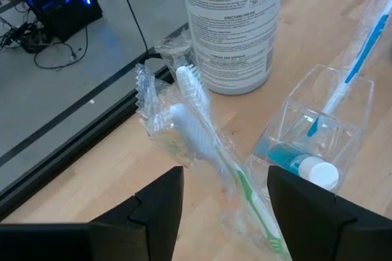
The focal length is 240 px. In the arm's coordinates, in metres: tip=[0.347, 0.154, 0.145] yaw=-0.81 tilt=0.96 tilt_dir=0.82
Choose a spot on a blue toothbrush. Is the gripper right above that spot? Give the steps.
Blue toothbrush: pixel (364, 48)
Going straight down, the gripper lands at: (228, 238)
Gap right in the picture ≈ 0.130 m
Gap up in the picture ≈ 0.131 m
Picture right, in the arm's axes = (cos(yaw), sin(yaw)) = (cos(-0.81), sin(-0.81)) = (0.689, -0.724)
Picture up, in the arm's axes = (-sin(yaw), cos(yaw)) = (0.724, 0.689)
Move = gap right * picture right + gap up * picture up = 0.130 * (0.689, -0.724) + 0.131 * (0.724, 0.689) = (0.184, -0.004) m
Goal = tip + move = (0.347, 0.154) + (0.184, -0.004) = (0.531, 0.150) m
Distance to move = sqrt(0.184^2 + (-0.004)^2) = 0.184 m
Lined up (within 0.02 m)? 0.184 >= 0.02, so no
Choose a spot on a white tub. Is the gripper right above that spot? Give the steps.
White tub: pixel (231, 44)
Going straight down, the gripper lands at: (228, 238)
Gap right in the picture ≈ 0.017 m
Gap up in the picture ≈ 0.179 m
Picture right, in the arm's axes = (cos(yaw), sin(yaw)) = (cos(-0.81), sin(-0.81)) = (0.689, -0.724)
Picture up, in the arm's axes = (-sin(yaw), cos(yaw)) = (0.724, 0.689)
Move = gap right * picture right + gap up * picture up = 0.017 * (0.689, -0.724) + 0.179 * (0.724, 0.689) = (0.141, 0.111) m
Goal = tip + move = (0.347, 0.154) + (0.141, 0.111) = (0.488, 0.265) m
Distance to move = sqrt(0.141^2 + 0.111^2) = 0.179 m
Lined up (within 0.02 m)? 0.179 >= 0.02, so no
